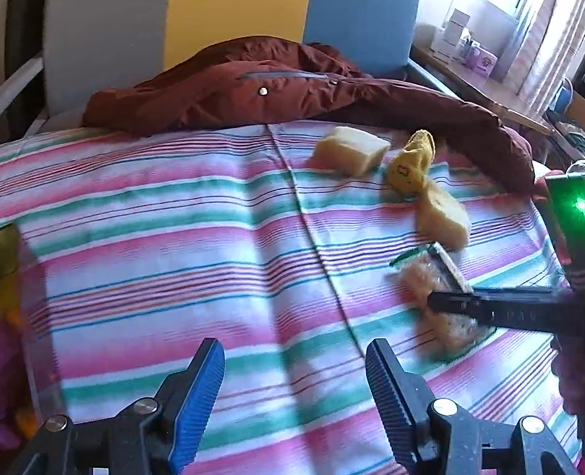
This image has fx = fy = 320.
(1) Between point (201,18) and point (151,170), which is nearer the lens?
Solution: point (151,170)
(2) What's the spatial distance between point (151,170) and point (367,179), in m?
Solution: 0.235 m
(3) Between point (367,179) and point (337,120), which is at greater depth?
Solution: point (337,120)
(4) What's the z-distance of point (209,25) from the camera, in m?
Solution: 0.684 m
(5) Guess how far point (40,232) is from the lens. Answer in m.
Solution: 0.228 m
